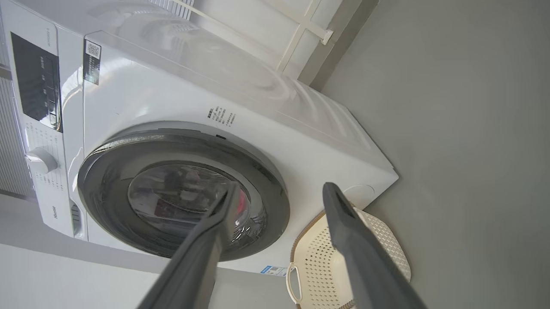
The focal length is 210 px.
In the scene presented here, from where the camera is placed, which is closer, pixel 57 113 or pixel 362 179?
pixel 57 113

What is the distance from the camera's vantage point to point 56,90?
0.34 m

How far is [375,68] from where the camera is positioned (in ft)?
2.71

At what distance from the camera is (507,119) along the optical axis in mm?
385

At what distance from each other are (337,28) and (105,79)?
112.7 cm

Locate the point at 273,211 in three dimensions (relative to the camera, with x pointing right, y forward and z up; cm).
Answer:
(0.0, 53.0, -9.9)

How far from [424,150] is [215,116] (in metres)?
0.52

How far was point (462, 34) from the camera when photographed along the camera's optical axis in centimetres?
52.5

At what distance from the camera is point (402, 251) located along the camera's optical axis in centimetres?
47.8

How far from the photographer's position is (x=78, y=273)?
1.50 m

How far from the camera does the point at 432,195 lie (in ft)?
1.57

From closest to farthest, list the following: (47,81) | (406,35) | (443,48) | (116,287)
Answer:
1. (47,81)
2. (443,48)
3. (406,35)
4. (116,287)

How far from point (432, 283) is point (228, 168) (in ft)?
1.58

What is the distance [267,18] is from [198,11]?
1.238 feet

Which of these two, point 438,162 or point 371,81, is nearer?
point 438,162

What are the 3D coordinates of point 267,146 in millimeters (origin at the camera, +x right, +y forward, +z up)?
(-14, 448, 55)

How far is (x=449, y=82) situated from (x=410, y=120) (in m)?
0.13

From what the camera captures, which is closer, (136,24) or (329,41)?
(136,24)

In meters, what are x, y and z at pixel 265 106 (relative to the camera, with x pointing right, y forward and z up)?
(-0.017, 0.445, 0.140)

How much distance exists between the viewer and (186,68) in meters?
0.39

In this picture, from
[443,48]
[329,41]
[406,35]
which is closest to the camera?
[443,48]

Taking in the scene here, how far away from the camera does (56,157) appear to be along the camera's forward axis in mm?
433

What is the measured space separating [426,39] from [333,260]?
76.5 centimetres
